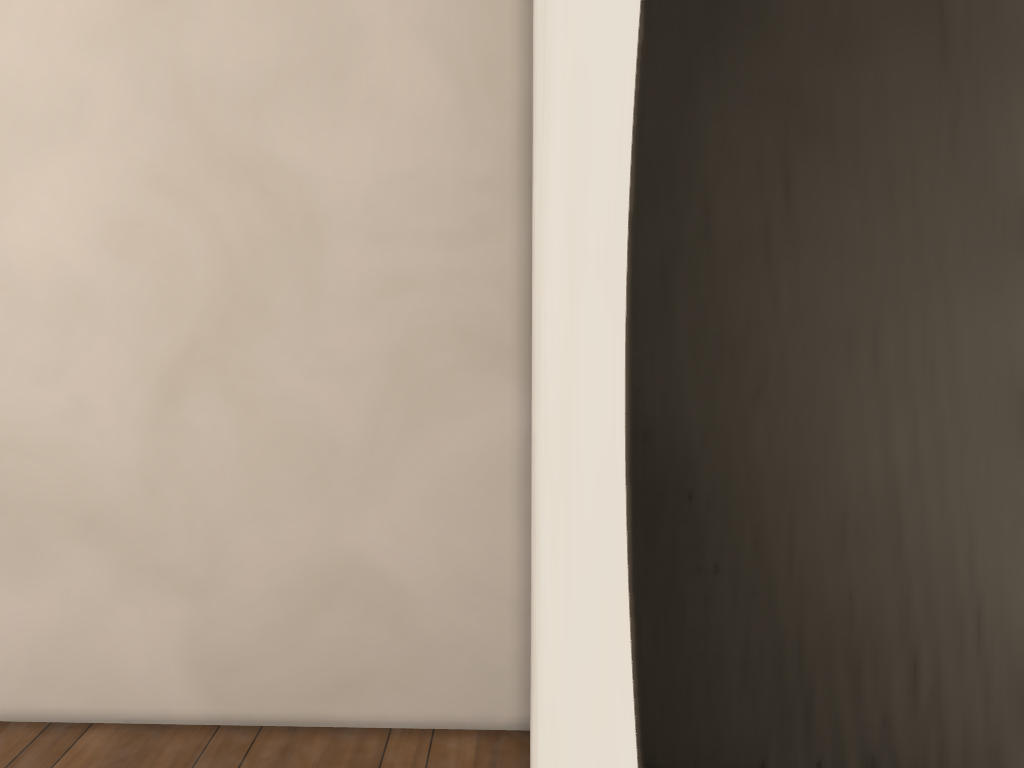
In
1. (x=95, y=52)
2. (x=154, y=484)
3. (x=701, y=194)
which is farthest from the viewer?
(x=154, y=484)

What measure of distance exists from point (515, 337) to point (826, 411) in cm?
100.5

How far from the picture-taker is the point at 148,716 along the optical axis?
1408mm

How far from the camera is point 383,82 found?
3.766 feet

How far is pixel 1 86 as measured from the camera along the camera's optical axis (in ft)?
3.826

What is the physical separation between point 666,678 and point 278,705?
116.4 centimetres

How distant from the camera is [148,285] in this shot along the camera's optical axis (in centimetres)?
122.8

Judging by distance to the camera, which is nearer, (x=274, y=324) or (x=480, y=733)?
(x=274, y=324)

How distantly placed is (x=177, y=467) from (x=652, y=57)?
1.142 meters

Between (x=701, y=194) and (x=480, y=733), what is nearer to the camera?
(x=701, y=194)

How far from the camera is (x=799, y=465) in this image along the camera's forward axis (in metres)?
0.256

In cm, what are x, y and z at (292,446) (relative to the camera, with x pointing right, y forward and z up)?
(-41.9, 128.2, -11.9)

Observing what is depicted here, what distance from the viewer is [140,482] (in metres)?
1.305

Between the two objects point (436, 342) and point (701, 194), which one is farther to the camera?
point (436, 342)

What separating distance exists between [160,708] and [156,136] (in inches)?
44.88

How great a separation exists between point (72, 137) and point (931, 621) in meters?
1.426

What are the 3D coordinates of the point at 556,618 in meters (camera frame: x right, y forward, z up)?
(0.005, 0.069, -0.024)

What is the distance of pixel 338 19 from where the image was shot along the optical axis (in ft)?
3.708

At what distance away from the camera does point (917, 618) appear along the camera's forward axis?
178 millimetres

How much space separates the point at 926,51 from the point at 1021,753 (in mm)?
167

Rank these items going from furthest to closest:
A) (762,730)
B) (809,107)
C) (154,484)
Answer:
(154,484)
(762,730)
(809,107)

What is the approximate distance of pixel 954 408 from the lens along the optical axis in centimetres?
16.3

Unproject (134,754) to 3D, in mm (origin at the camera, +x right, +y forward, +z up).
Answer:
(-745, 1326, -732)
